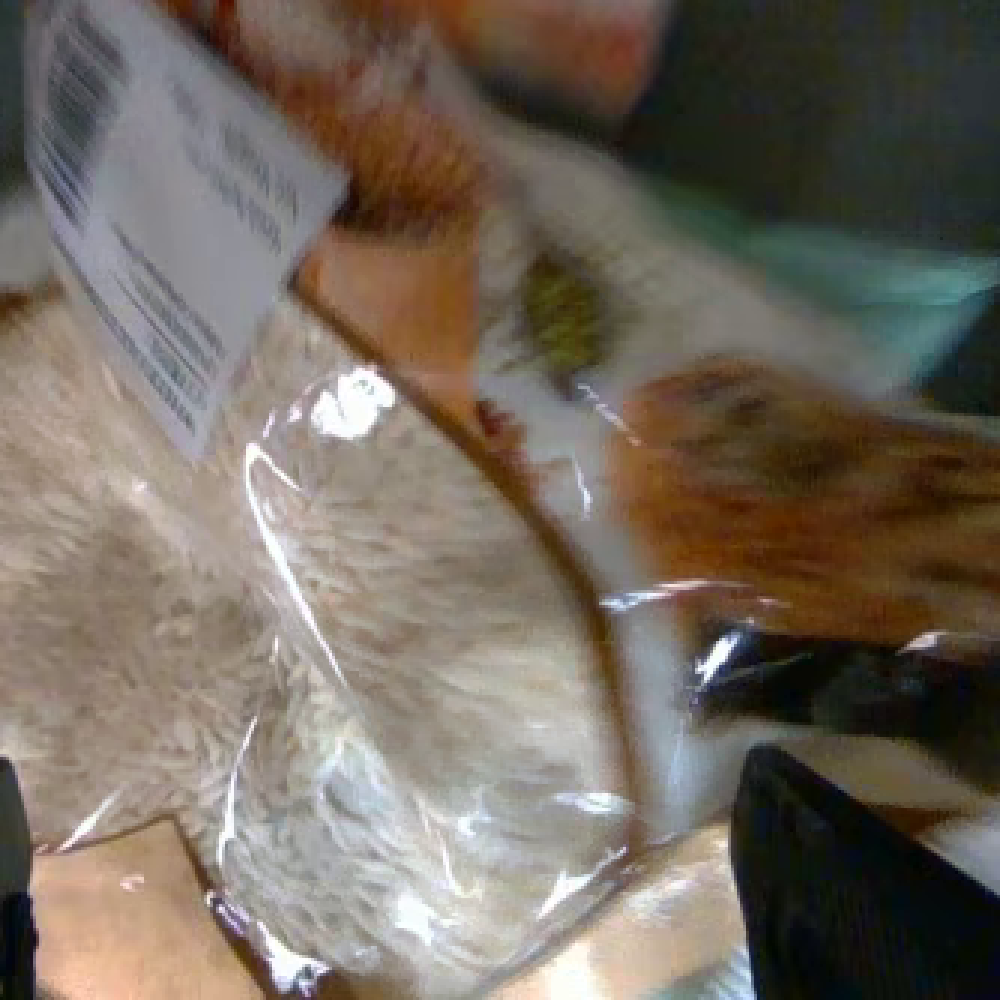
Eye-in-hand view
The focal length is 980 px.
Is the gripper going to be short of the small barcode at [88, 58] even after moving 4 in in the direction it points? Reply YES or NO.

NO

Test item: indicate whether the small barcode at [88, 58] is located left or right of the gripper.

Left, judging by the image.

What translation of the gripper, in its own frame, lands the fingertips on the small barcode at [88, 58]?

Move 1.4 in to the left, 2.6 in up and 2.1 in forward.

